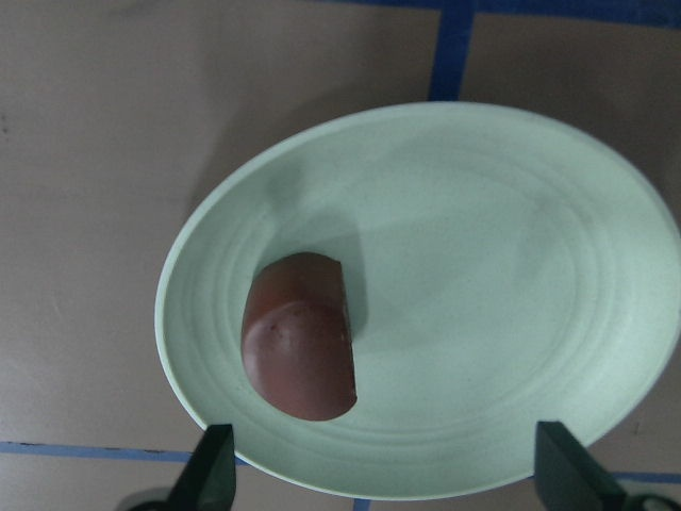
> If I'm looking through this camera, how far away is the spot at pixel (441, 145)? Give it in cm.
16.0
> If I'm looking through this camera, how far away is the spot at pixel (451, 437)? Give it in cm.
24.5
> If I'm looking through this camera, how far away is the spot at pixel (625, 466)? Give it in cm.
27.5
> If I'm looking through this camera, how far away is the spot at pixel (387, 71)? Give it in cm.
15.5
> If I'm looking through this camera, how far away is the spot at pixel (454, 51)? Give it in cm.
15.2
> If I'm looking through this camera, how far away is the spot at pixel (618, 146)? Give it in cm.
17.0
